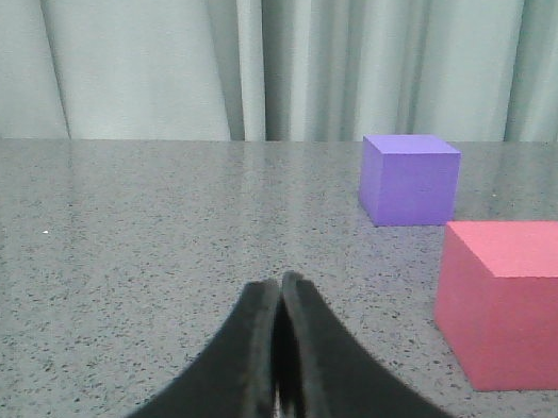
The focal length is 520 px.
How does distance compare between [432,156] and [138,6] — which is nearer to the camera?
[432,156]

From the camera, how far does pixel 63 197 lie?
0.46 m

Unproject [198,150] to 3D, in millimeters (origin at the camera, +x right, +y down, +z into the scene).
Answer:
(-94, -68, 606)

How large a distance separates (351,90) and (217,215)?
32.6 centimetres

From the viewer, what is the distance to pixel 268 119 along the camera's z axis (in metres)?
0.68

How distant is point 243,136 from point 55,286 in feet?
1.29

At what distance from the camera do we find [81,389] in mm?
235

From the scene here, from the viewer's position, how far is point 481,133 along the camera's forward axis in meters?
0.67

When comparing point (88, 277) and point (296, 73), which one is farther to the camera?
point (296, 73)

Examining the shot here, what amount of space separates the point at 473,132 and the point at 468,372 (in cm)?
48.9

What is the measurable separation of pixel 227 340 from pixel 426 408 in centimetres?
3.5

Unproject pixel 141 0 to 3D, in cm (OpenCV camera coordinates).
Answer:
(-15.6, -23.7, 58.9)

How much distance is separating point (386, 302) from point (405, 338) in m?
0.04

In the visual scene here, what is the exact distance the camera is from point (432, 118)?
0.68 meters

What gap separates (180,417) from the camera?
0.07 metres

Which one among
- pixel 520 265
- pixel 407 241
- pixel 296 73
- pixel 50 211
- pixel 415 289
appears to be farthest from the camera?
pixel 296 73

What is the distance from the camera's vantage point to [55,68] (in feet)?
2.03

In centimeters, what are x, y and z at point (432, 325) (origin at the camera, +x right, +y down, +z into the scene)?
(8.3, 6.3, 28.6)

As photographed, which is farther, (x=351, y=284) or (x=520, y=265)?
(x=351, y=284)

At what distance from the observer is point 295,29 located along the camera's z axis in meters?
0.62

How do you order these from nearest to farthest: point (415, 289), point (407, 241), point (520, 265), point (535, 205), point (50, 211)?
point (520, 265), point (415, 289), point (407, 241), point (50, 211), point (535, 205)

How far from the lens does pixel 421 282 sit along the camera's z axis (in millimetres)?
330

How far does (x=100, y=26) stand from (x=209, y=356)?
0.60 m
